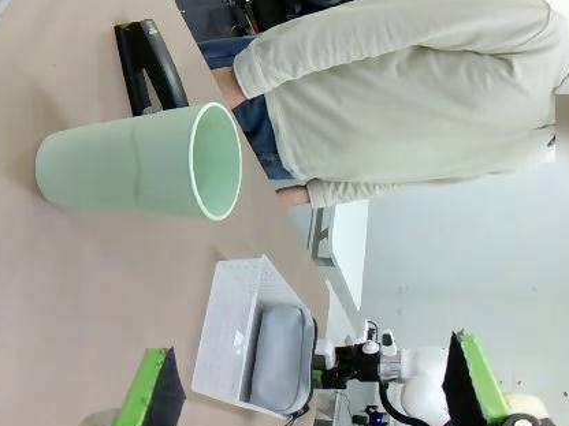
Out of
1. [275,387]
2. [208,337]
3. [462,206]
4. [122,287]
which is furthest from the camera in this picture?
[462,206]

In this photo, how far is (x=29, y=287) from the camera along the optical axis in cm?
37.4

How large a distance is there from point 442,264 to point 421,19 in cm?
341.8

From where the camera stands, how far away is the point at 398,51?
2.682 ft

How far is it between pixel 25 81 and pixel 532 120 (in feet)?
2.693

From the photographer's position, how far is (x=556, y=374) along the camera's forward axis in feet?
11.090

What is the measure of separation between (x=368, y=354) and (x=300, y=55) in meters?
0.668

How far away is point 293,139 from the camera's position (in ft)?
3.098

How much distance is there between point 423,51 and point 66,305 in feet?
2.290

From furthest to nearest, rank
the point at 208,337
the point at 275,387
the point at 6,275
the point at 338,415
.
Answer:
the point at 338,415
the point at 275,387
the point at 208,337
the point at 6,275

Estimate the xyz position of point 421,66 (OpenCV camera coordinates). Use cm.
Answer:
(23.8, -25.6, 81.0)

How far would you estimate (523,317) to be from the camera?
12.201 feet

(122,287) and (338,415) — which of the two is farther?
(338,415)

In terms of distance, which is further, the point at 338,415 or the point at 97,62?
the point at 338,415

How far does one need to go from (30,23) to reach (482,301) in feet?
13.551

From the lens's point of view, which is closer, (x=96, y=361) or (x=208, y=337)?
(x=96, y=361)

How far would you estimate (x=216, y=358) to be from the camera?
65.2 cm

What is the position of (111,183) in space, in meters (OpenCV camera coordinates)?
(-0.129, -0.022, 0.353)

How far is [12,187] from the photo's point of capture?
1.174 ft

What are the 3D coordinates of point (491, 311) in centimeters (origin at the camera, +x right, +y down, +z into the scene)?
(173.9, 82.8, 384.3)

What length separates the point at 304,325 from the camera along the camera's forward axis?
33.56 inches

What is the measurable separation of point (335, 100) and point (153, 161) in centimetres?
59.9

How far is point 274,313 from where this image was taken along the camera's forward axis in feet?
2.788
